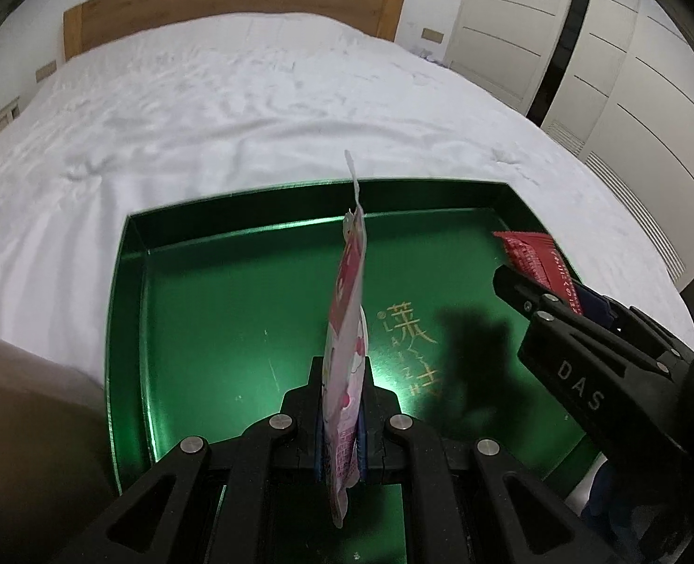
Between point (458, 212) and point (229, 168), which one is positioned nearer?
point (229, 168)

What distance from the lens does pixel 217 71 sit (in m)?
0.406

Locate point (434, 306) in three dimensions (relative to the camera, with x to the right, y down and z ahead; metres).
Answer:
(0.054, 0.015, 0.171)

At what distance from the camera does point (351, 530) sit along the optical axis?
0.300ft

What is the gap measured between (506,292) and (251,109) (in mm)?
313

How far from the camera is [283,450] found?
7.0 cm

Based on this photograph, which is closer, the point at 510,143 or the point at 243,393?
the point at 243,393

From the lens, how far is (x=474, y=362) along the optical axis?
0.502 feet

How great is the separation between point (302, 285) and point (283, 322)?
1.01 inches

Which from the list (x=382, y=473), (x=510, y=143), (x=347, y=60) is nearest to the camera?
(x=382, y=473)

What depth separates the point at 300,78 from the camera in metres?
0.405

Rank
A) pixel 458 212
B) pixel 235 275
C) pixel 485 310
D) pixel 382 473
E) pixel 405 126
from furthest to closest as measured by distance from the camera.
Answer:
pixel 405 126, pixel 458 212, pixel 485 310, pixel 235 275, pixel 382 473

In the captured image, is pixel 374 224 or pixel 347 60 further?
pixel 347 60

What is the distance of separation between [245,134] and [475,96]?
68.7 centimetres

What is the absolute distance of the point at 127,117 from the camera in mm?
248

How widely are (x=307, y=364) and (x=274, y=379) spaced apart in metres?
0.018

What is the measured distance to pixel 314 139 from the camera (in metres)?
0.244

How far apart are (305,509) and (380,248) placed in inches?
6.19

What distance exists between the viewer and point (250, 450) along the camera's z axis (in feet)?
0.207

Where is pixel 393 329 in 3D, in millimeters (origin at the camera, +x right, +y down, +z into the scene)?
(26, 26, 157)

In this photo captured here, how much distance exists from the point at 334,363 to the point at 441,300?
0.367 ft

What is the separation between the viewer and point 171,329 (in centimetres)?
13.1

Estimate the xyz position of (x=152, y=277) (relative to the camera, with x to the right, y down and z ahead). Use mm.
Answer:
(-117, -3, 145)
